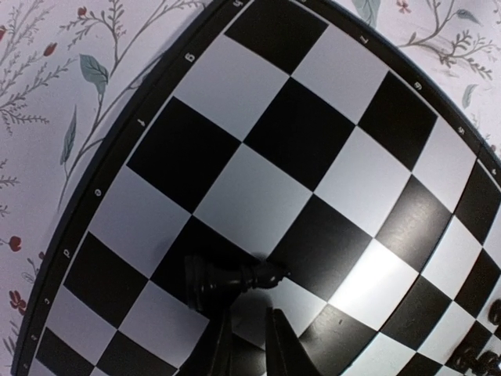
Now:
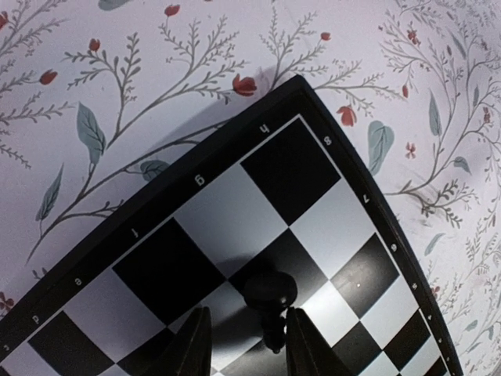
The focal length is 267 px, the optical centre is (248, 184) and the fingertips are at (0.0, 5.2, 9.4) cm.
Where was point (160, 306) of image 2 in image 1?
[182, 191]
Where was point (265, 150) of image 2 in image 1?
[244, 18]
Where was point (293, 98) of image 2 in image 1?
out of view
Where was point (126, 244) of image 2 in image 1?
[135, 135]
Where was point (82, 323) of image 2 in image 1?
[109, 239]
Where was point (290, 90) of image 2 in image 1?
out of view
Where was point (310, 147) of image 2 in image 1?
[287, 7]
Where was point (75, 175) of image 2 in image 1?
[88, 110]
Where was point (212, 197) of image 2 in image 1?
[205, 68]
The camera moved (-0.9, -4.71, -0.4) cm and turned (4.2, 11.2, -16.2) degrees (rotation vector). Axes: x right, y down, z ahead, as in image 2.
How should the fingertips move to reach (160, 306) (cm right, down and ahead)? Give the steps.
Match in image 1: (182, 191)
Lens distortion: too large to triangulate
Depth ≈ 9.2 cm
Right of the camera ≈ -3.4 cm
Down from the camera ≈ 4.7 cm
From the fingertips = (right, down, depth) - fingertips = (-3.4, 4.7, 9.2) - (0.0, 5.2, 9.4) = (-3.4, -0.5, -0.2) cm
Between the fingers? maybe
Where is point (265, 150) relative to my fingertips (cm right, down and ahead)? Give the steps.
Match in image 1: (244, 18)
Lens distortion: too large to triangulate
Depth ≈ 10.2 cm
Right of the camera = (x - centre x) * depth / focal length = (265 - 248) * 10.2 / 267 = 0.6 cm
Down from the camera = (y - centre y) * depth / focal length = (150 - 184) * 10.2 / 267 = -1.3 cm
From the fingertips = (right, down, depth) - fingertips = (0.6, -1.3, 10.2) - (0.0, 5.2, 9.4) = (0.6, -6.5, 0.8) cm
Between the fingers? no
